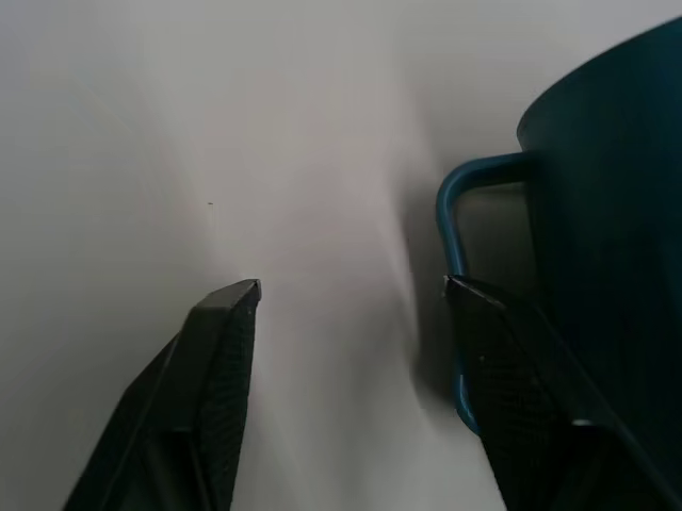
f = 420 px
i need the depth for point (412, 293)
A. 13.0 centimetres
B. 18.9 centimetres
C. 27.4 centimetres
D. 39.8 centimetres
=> A. 13.0 centimetres
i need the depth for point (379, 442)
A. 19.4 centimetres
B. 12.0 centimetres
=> B. 12.0 centimetres
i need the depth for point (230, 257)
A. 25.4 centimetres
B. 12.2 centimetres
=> B. 12.2 centimetres
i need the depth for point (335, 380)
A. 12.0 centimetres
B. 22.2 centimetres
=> A. 12.0 centimetres
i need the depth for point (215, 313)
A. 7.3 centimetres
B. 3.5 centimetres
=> A. 7.3 centimetres
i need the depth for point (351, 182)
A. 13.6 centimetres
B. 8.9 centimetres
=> A. 13.6 centimetres
